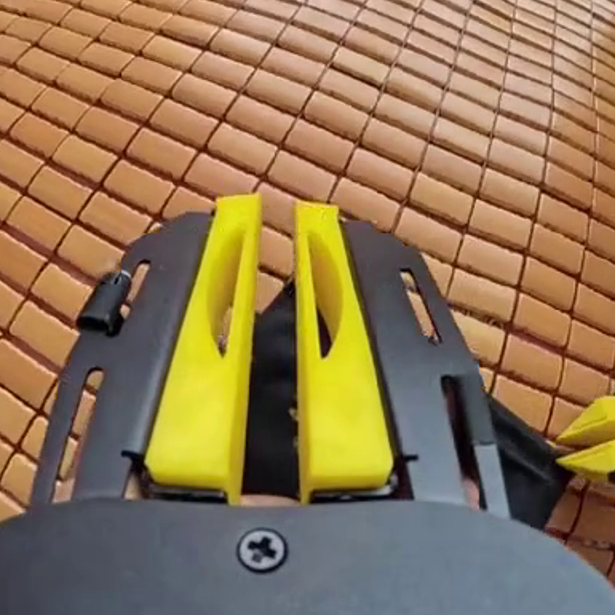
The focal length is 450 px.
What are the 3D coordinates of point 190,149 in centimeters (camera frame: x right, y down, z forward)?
(-6.7, -8.9, 24.1)

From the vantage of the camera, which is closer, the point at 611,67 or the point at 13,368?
the point at 13,368

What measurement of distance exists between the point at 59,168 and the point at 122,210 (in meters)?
0.052

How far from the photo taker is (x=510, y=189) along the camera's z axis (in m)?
0.259

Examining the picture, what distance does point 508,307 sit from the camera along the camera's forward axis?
0.241m

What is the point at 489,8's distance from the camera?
0.303 meters

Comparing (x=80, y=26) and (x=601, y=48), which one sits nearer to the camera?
(x=80, y=26)

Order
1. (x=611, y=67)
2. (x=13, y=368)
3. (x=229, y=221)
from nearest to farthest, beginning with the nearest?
(x=229, y=221), (x=13, y=368), (x=611, y=67)

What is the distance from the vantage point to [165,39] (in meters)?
0.257

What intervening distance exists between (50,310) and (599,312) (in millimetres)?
313

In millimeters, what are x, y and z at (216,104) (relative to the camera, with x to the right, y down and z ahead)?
(-55, -122, 250)

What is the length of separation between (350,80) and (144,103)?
0.134m

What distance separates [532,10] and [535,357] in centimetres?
30.2

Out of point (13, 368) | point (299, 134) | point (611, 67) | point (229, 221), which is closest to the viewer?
point (229, 221)

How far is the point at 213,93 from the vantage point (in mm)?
251

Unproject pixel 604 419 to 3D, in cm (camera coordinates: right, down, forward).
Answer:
(14.3, 6.1, 19.4)

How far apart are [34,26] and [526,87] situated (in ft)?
1.231

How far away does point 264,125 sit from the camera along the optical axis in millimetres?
251

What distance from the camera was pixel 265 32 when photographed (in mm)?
267

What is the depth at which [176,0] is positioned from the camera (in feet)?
0.875

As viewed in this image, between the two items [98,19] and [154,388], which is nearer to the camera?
[154,388]

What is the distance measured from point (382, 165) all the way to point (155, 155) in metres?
0.134

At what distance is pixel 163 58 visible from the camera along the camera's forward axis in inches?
9.98
